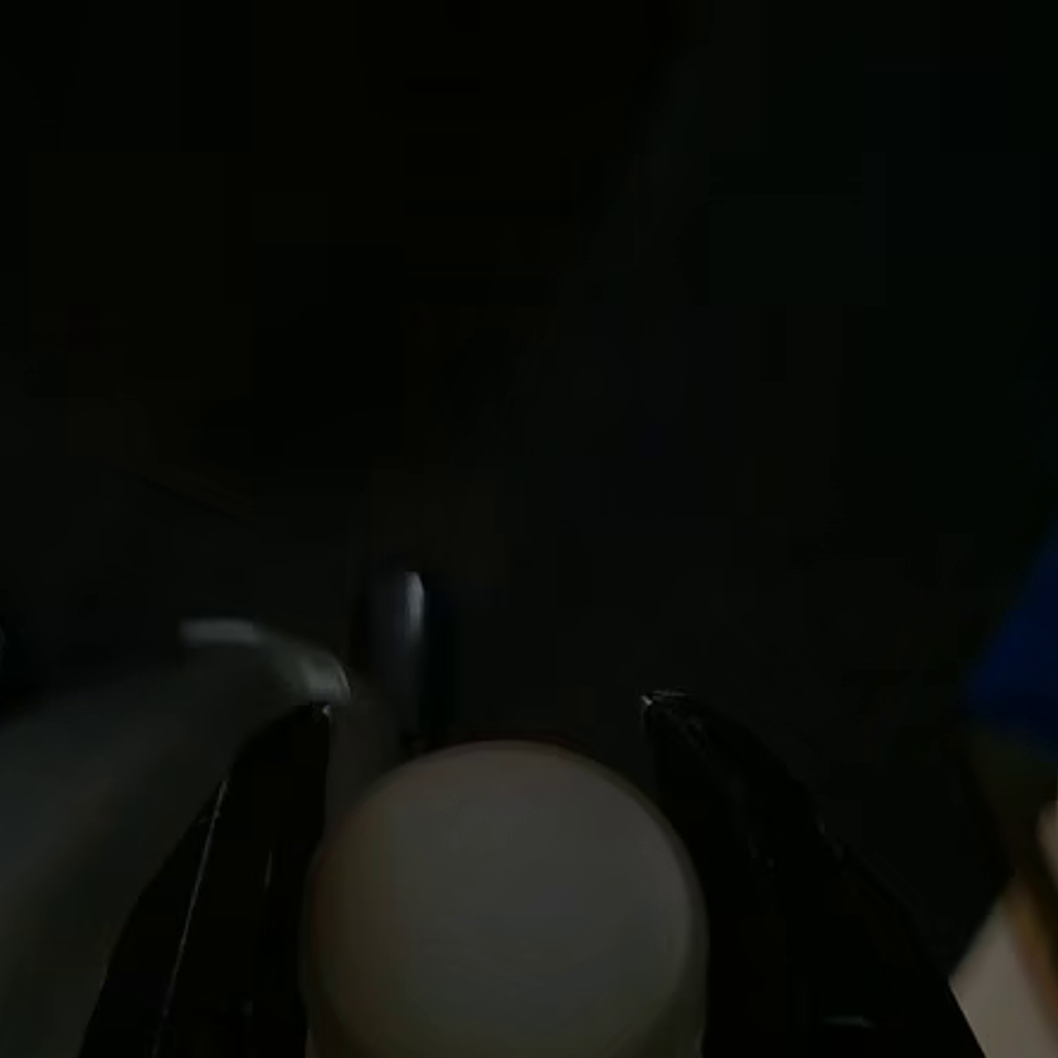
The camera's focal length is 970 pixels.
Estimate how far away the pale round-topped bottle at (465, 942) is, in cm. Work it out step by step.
True span: about 3.4 cm
Edges: (306, 942), (706, 942)
Apparent span = 706 - 306 = 400 px
Distance from the camera = focal length * true span / apparent span = 970 * 3.4 / 400 = 8.2 cm
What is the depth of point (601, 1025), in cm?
7.4
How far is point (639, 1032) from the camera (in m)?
0.07
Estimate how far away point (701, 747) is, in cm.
9.5
